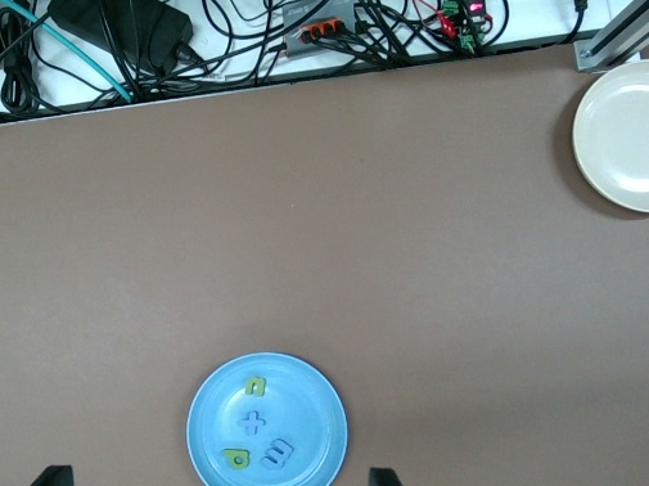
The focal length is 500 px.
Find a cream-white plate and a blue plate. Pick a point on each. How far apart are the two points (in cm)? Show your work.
Cream-white plate: pixel (622, 115), depth ≈ 65.2 cm
Blue plate: pixel (315, 462), depth ≈ 63.1 cm
Difference across the image ≈ 60.8 cm
Depth difference = 65.2 - 63.1 = 2.1 cm
Straight-line distance = √(difference across the image² + depth difference²) = √(60.8² + 2.1²) = 60.8 cm
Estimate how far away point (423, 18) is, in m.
0.675
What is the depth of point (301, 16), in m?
0.659
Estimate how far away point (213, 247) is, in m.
0.663
